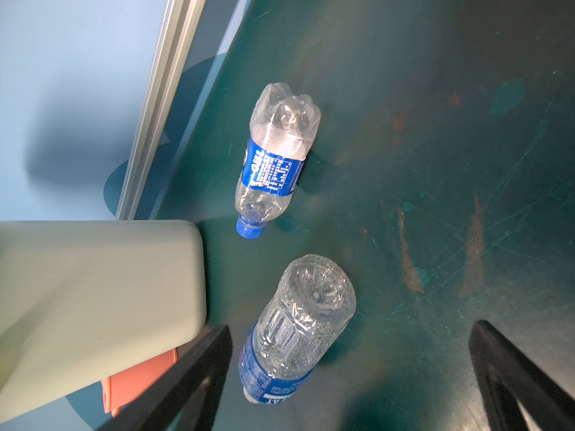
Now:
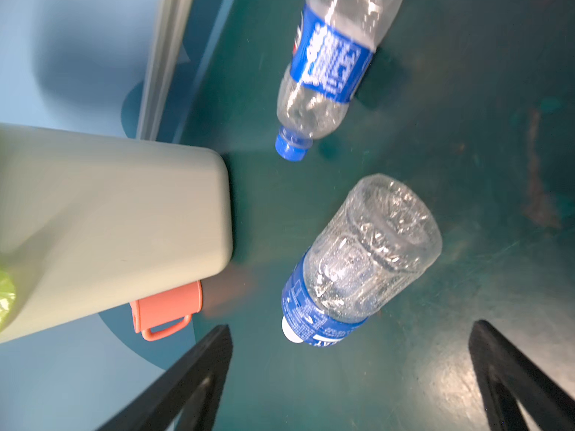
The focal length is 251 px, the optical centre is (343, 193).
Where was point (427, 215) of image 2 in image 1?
[345, 283]
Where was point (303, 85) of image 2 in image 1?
[251, 187]
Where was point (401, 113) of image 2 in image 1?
[327, 203]
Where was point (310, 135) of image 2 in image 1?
[263, 219]
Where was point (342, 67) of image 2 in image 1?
[279, 174]
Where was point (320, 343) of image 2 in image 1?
[271, 401]
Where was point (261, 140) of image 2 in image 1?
[231, 213]
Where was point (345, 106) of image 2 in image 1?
[288, 196]
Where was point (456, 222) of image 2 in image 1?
[367, 288]
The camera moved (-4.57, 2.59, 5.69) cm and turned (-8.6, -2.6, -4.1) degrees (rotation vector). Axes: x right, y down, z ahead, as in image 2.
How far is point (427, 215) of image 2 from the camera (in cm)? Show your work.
Match in image 1: (345, 283)
Lens distortion: small
Corrected for the turn = (345, 283) rotated by (8.6, 2.6, 4.1) degrees = (351, 243)
Disparity in x = 351 - 427 = -76 px
Pixels from centre = 351 - 343 = 8 px
Depth = (focal length * move right - pixels from centre * move ahead) / disparity = (251 * (-4.57) - 8 * 5.69) / (-76) = (-1147.07 - 45.52) / (-76) = -1192.59 / (-76) = 15.7 cm
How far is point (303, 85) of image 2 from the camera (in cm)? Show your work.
Match in image 1: (251, 187)
Lens distortion: small, but non-square pixels can throw off triangulation
Depth by eye ≈ 18.0 cm
